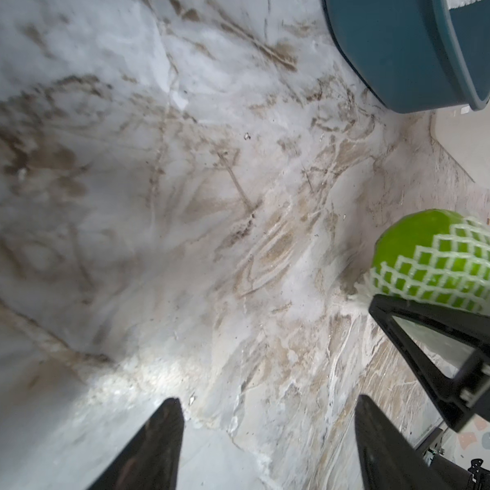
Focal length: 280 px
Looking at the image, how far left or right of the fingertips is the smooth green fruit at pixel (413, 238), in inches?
right 3.5 in

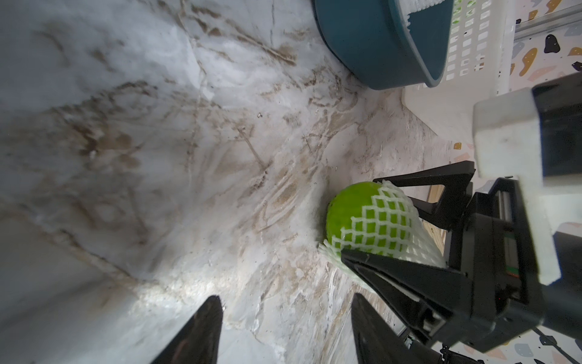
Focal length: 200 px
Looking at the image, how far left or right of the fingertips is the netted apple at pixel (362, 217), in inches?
right 2.4 in

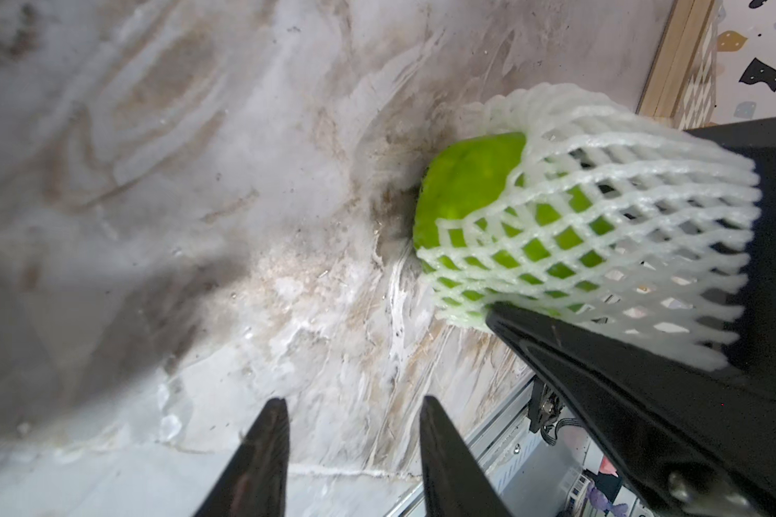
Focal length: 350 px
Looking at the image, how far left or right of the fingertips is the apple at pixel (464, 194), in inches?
right 1.5 in

